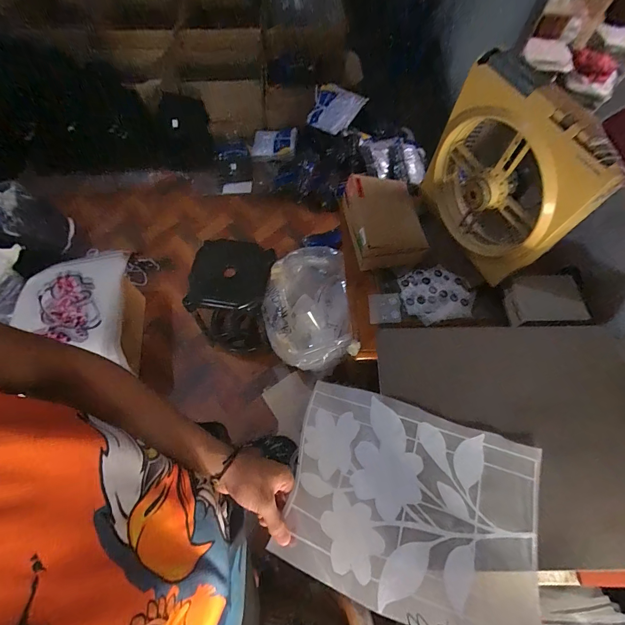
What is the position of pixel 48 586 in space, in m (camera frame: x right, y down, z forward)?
(-0.166, 0.172, 0.206)

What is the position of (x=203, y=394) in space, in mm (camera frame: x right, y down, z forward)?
(-477, 359, 1438)

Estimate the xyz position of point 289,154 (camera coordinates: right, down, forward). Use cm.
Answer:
(-13.6, -92.3, 192.0)

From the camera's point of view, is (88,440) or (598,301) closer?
(88,440)

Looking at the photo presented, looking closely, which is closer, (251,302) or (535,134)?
(535,134)

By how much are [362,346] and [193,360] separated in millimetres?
865

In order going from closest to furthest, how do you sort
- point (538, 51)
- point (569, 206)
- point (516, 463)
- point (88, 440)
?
point (88, 440)
point (516, 463)
point (569, 206)
point (538, 51)

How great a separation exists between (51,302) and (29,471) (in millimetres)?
1354

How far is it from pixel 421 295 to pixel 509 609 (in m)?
0.700

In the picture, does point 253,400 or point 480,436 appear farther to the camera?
point 253,400

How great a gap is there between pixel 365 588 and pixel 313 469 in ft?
0.535

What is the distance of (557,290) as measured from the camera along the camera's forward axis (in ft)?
3.040

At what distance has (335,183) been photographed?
1856mm

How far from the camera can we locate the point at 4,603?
181mm

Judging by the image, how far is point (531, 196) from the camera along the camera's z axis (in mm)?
877

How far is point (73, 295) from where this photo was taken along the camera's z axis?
1298mm

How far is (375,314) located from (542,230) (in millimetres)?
441

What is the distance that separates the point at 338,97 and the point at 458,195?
3.419ft

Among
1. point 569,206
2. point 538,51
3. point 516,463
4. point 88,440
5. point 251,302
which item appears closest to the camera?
point 88,440

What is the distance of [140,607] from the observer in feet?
0.855

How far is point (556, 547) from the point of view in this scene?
490 millimetres

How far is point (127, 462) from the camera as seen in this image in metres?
0.308

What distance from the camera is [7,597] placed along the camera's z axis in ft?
0.603
